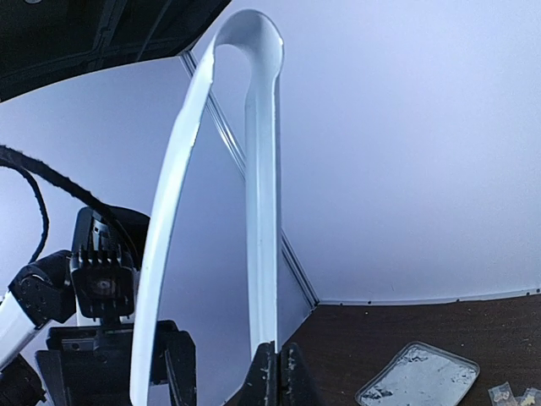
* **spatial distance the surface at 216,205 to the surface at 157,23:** 251.6 cm
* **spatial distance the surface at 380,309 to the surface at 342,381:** 24.9 cm
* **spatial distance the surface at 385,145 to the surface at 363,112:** 8.5 cm
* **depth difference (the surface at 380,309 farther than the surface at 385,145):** 12.5 cm
